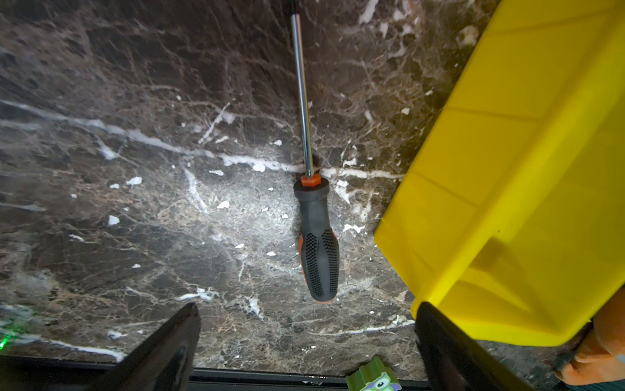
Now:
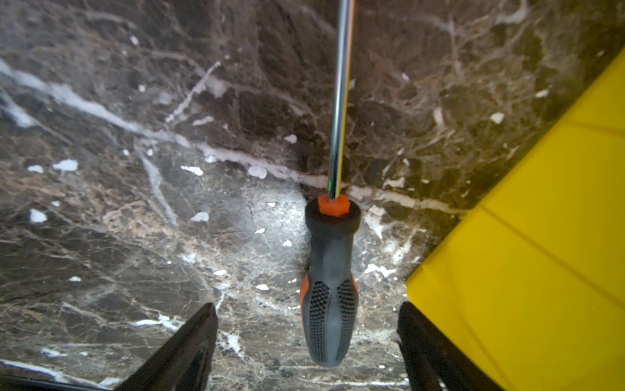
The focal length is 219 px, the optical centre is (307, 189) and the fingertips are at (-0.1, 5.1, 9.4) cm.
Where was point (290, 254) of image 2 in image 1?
[288, 224]
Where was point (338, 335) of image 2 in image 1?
[328, 270]
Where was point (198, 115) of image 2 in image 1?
[218, 136]
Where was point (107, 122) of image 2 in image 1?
[162, 148]
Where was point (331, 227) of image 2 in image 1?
[310, 192]
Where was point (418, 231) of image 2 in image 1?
[374, 194]
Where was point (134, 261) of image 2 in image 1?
[179, 245]
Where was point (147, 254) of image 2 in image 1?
[187, 238]
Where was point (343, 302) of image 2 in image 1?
[327, 245]
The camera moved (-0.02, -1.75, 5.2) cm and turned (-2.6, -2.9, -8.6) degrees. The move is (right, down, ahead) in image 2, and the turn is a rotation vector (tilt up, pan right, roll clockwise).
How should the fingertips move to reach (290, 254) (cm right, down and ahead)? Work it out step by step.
Same point in image 1: (288, 224)
Lens distortion: small
Without the rotation = (288, 224) rotated by (2.6, 2.9, 8.6) degrees = (295, 211)
Disparity in y = 211 − 254 = -43 px
Pixels from centre = 211 − 189 = 22 px
Depth = (focal length × move down − pixels from centre × move ahead) ÷ disparity = (219 × (-1.75) − 22 × 5.2) ÷ (-43) = (-383.25 − 114.4) ÷ (-43) = -497.65 ÷ (-43) = 11.6 cm
Right of the camera ≈ -0.9 cm
Down from the camera ≈ 3.2 cm
From the fingertips = (right, down, depth) − fingertips = (-0.9, 3.2, 11.6) − (-0.1, 5.1, 9.4) = (-0.8, -1.9, 2.2) cm
Would closing now pinch that exact spot? no
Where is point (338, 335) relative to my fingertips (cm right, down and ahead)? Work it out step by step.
Same point in image 1: (328, 270)
Lens distortion: small
Without the rotation = (328, 270) rotated by (2.6, 2.9, 8.6) degrees = (327, 262)
Disparity in y = 262 − 335 = -73 px
Pixels from centre = 262 − 189 = 73 px
Depth = (focal length × move down − pixels from centre × move ahead) ÷ disparity = (219 × (-1.75) − 73 × 5.2) ÷ (-73) = (-383.25 − 379.6) ÷ (-73) = -762.85 ÷ (-73) = 10.5 cm
Right of the camera ≈ 1.5 cm
Down from the camera ≈ 6.5 cm
From the fingertips = (right, down, depth) − fingertips = (1.5, 6.5, 10.5) − (-0.1, 5.1, 9.4) = (1.6, 1.4, 1.1) cm
Would closing now pinch that exact spot? maybe
